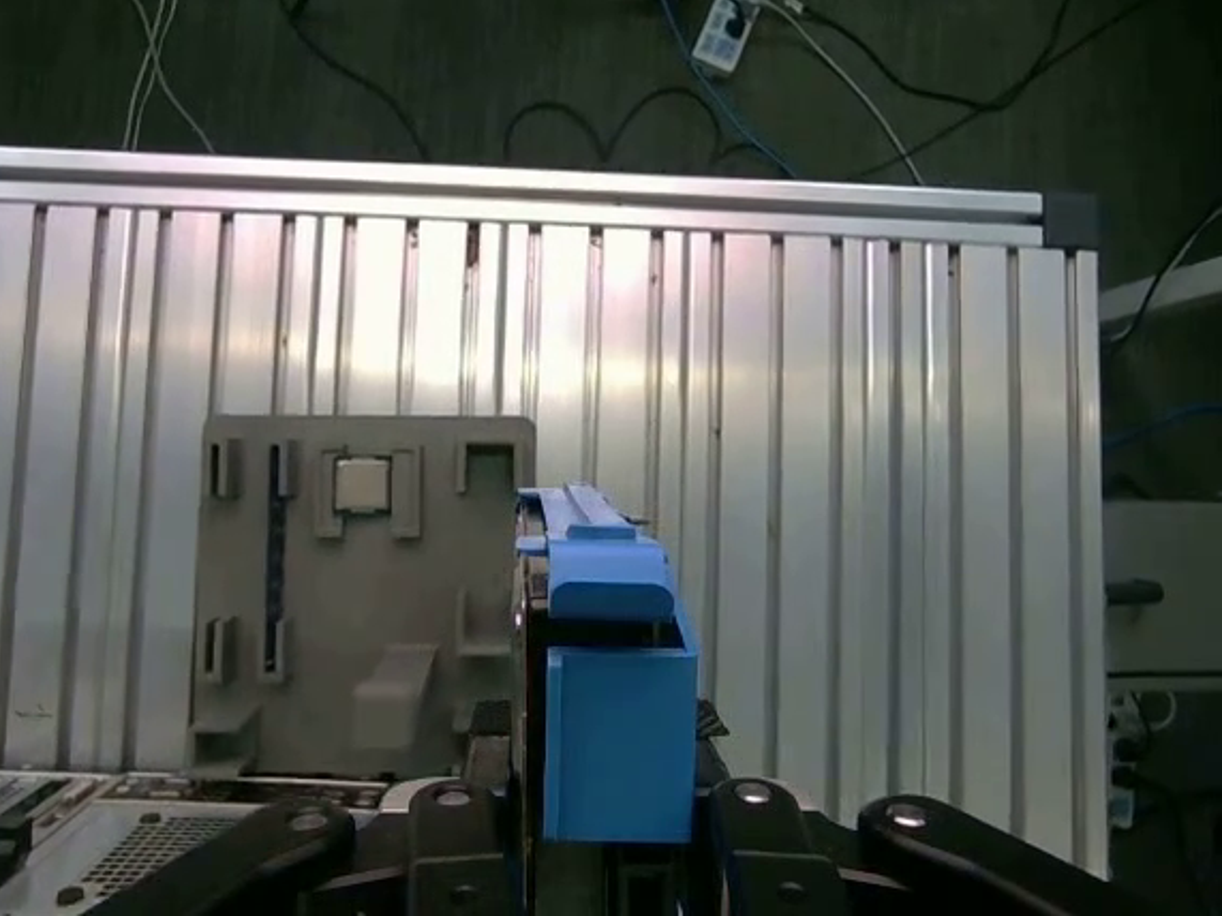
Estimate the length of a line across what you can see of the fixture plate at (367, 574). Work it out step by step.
Real size ≈ 22.0 cm
Edges: (359, 778), (367, 418)
Apparent size = √((367 − 359)² + (778 − 418)²) = 360 px
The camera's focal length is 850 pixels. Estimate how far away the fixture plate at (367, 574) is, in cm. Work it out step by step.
Depth = focal length × real size ÷ apparent size = 850 × 22.0 ÷ 360 = 51.9 cm
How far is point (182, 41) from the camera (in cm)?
142.5
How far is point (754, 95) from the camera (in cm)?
143.5
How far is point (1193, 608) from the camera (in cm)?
99.8
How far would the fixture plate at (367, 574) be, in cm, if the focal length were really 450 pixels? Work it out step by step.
Depth = focal length × real size ÷ apparent size = 450 × 22.0 ÷ 360 = 27.5 cm
